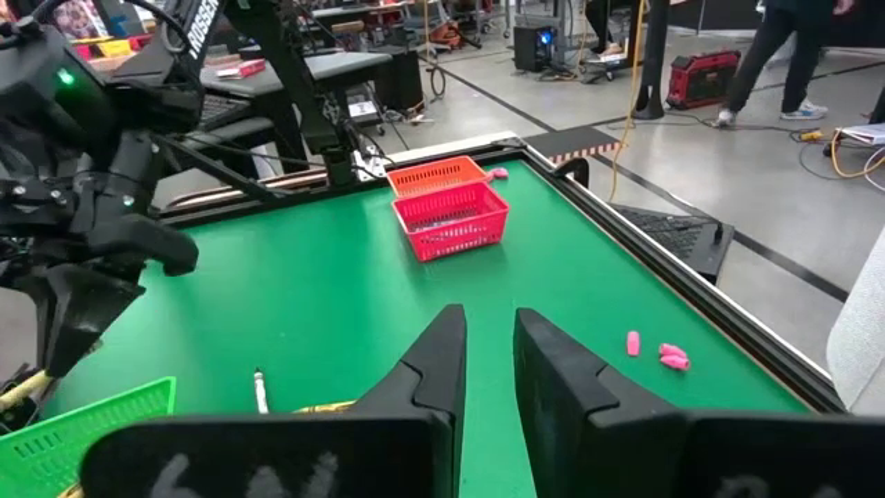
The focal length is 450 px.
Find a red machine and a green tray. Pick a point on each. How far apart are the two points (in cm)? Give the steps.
Red machine: at (705, 71), depth: about 334.0 cm
Green tray: at (42, 450), depth: about 39.9 cm
Gap across the image: about 276.3 cm
Depth gap = 334.0 - 39.9 = 294.1 cm
Total distance = sqrt(gap across the image^2 + depth gap^2) = sqrt(276.3^2 + 294.1^2) = 403.5 cm
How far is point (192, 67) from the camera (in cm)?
41.7
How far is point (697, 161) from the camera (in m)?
2.666
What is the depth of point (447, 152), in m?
0.939
